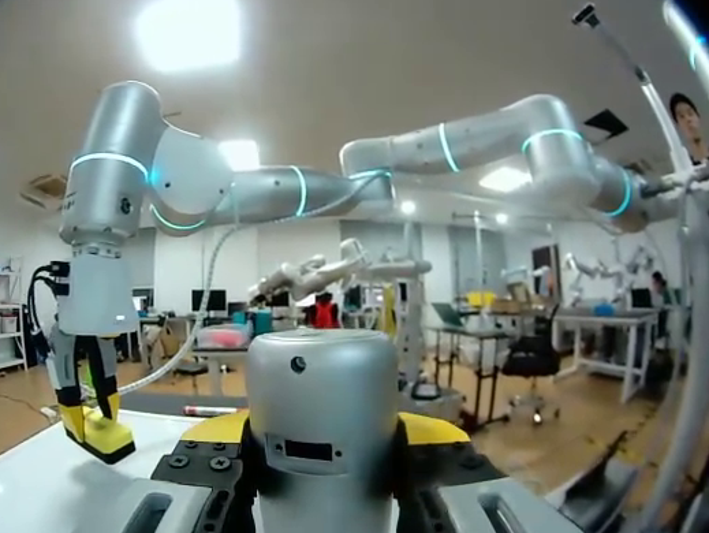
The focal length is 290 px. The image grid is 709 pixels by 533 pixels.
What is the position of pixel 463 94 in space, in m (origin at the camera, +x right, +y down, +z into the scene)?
(0.981, -1.520, 2.098)

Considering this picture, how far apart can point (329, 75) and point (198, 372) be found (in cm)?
271.5

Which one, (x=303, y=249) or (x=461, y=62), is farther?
(x=303, y=249)

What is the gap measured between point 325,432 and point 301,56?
2.281 metres

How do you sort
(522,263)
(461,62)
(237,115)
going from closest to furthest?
1. (461,62)
2. (237,115)
3. (522,263)

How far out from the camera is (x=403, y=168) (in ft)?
1.767

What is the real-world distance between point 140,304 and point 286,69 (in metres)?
4.638

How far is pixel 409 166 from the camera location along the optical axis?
52.9 cm

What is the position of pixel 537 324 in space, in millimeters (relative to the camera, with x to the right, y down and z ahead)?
(3149, 904, 4163)

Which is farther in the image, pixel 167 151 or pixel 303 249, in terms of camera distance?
pixel 303 249

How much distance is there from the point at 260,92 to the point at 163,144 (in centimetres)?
225.8

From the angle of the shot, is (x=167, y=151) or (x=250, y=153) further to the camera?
(x=250, y=153)

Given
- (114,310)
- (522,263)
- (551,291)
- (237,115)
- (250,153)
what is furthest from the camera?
(522,263)

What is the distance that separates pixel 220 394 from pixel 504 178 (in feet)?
13.942

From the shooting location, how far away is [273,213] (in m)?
0.462

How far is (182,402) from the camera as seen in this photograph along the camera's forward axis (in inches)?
18.08

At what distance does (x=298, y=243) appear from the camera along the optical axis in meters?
5.234

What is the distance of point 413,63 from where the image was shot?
5.841 ft

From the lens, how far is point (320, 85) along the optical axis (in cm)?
203.4

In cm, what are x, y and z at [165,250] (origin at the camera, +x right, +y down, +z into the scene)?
(-341.7, -36.0, 448.5)

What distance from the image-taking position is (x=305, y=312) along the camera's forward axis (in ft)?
15.886

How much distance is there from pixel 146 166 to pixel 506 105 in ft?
9.497

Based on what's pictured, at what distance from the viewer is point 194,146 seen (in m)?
0.288
